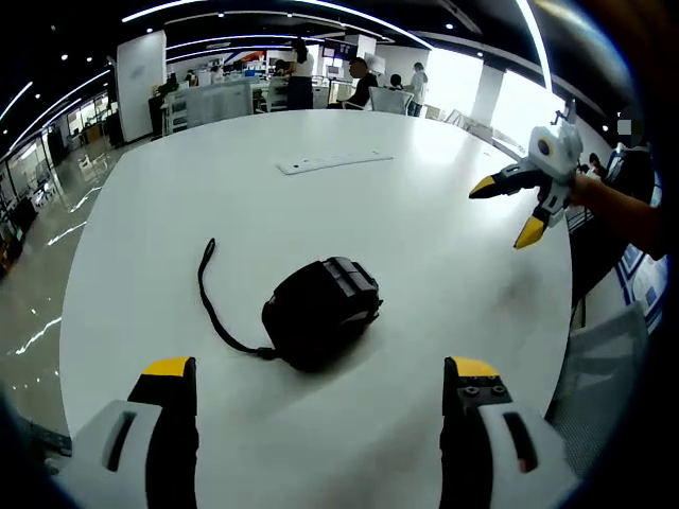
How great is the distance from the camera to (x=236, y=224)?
294mm

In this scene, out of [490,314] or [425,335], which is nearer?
[425,335]

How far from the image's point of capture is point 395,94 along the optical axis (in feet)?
4.316

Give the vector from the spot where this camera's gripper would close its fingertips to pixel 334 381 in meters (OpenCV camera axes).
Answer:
(-0.001, 0.045, 0.062)

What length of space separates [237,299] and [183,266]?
92mm

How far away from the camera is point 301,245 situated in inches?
11.06

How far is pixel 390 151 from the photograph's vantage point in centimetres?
58.6

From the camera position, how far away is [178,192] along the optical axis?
0.337 meters

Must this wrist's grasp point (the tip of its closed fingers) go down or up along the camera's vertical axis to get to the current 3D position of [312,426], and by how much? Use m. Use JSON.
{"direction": "down", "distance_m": 0.075}

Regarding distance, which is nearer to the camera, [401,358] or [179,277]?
[401,358]

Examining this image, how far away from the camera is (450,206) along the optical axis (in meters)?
0.411

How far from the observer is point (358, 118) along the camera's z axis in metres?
0.871

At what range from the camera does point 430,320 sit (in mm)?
228

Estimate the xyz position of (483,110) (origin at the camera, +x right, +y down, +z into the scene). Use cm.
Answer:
(311.2, -311.0, 303.9)

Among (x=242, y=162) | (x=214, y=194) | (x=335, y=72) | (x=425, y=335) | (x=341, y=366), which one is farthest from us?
(x=335, y=72)

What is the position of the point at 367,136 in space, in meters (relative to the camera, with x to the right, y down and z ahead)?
(0.119, -0.418, 0.659)

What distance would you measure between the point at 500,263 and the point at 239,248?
41.1cm

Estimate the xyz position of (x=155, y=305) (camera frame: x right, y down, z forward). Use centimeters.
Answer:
(-19.8, 4.9, 19.3)

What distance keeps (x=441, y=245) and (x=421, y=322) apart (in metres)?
0.149

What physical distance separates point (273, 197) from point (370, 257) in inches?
7.26

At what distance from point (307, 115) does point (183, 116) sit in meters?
1.983

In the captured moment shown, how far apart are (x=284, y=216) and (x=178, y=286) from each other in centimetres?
17.4

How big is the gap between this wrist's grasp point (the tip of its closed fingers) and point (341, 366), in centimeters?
8.0

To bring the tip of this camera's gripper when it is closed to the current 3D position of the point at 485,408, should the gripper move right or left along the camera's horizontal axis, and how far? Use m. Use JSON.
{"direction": "right", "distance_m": 0.054}

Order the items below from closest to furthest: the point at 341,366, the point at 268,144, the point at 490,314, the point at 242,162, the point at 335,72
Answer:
the point at 341,366, the point at 490,314, the point at 242,162, the point at 268,144, the point at 335,72

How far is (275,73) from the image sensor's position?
91.88 inches

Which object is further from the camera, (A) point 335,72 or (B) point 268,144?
(A) point 335,72
